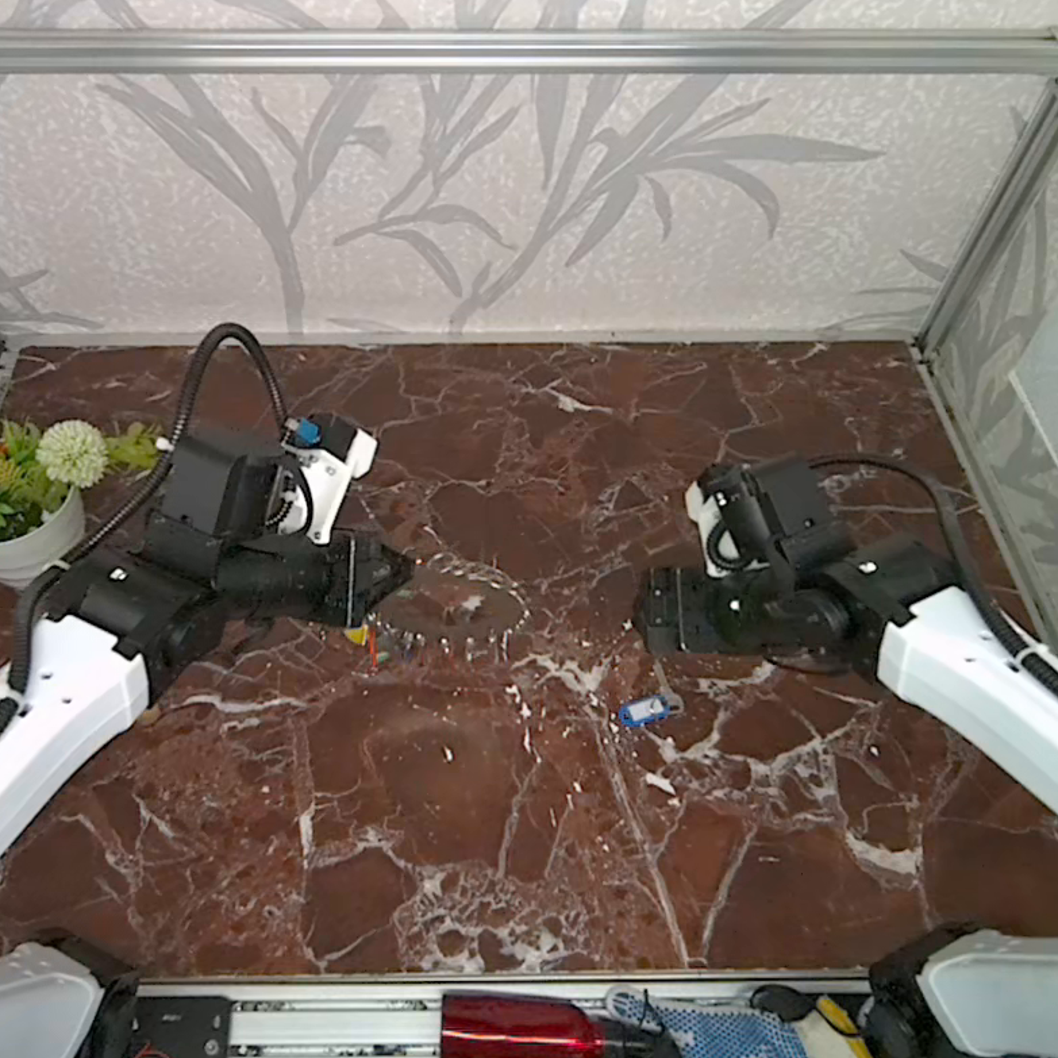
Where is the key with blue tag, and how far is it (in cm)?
(654, 708), 92.6 cm
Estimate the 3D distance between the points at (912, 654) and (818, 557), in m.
0.102
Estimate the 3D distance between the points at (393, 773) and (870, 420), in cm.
69.7
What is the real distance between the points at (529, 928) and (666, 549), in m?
0.410
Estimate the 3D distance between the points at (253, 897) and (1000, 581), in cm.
80.2
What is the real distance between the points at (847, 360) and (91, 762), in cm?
97.1
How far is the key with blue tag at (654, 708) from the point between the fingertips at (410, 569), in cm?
31.4
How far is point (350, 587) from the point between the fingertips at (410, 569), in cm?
10.9
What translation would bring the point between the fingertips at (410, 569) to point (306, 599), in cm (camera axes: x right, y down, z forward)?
-7.0, 0.7, -9.5
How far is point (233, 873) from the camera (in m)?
0.839
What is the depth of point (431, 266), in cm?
120.9
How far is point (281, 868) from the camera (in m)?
0.841
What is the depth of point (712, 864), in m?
0.846
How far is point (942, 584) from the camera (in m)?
0.575
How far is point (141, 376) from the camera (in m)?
1.215
